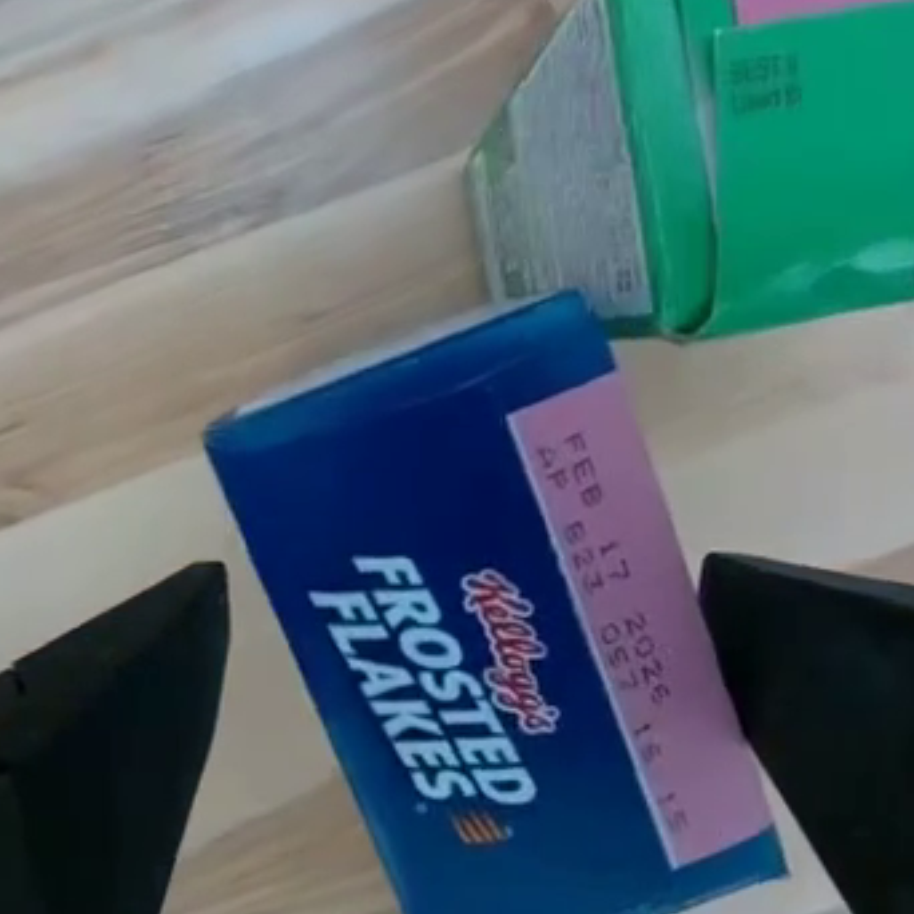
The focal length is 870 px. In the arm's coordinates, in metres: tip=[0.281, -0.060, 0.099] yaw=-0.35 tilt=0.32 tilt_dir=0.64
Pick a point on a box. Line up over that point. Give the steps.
Box: pixel (442, 490)
Spot straight below the gripper: (462, 598)
Gap right in the picture ≈ -0.008 m
Gap up in the picture ≈ 0.016 m
Picture right, in the arm's axes = (cos(yaw), sin(yaw)) = (cos(-0.35), sin(-0.35)) = (0.939, -0.343)
Picture up, in the arm's axes = (-sin(yaw), cos(yaw)) = (0.343, 0.939)
Move = gap right × picture right + gap up × picture up = -0.008 × (0.939, -0.343) + 0.016 × (0.343, 0.939) = (-0.002, 0.018) m
Goal = tip + move = (0.281, -0.060) + (-0.002, 0.018) = (0.279, -0.042) m
Distance to move = √((-0.002)² + 0.018²) = 0.018 m
Lined up to begin with (within 0.02 m)? 0.018 < 0.02, so yes
